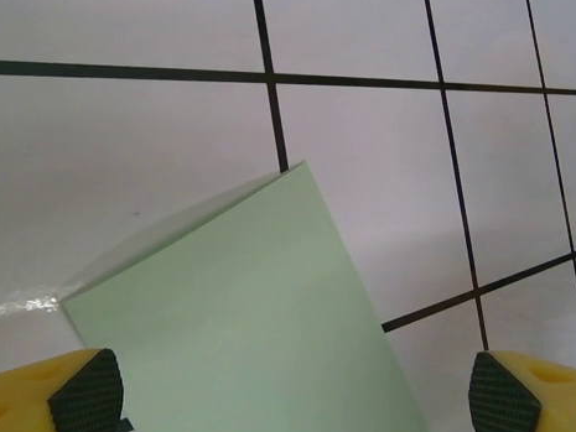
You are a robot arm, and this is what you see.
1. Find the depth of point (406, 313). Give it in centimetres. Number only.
20.5
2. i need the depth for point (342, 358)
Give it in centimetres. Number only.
18.3
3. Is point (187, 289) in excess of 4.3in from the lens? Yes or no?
Yes
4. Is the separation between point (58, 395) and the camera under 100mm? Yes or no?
Yes
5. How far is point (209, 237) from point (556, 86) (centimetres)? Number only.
25.5
